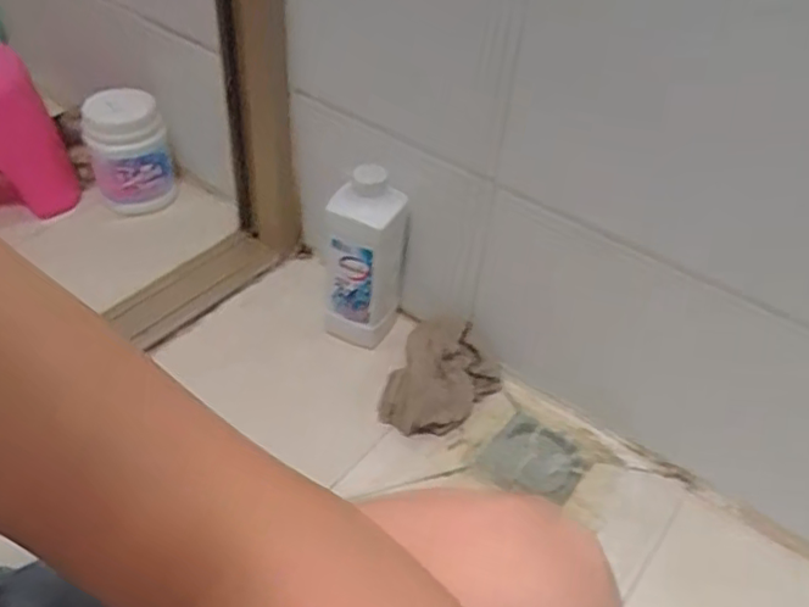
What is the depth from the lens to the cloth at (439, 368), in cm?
86.3
